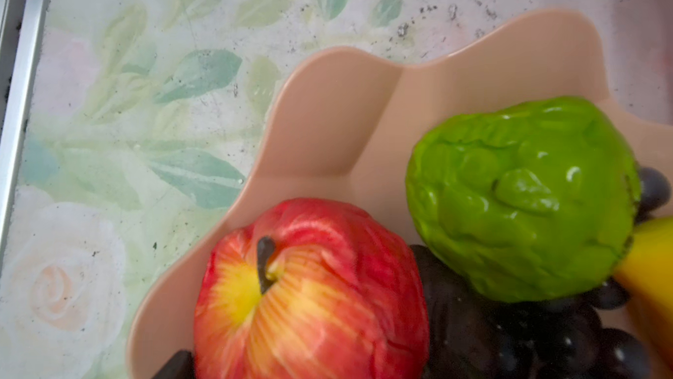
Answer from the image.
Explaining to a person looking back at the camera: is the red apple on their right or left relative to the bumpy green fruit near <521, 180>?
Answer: Right.
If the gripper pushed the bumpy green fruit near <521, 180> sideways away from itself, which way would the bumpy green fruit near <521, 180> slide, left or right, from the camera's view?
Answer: Right.
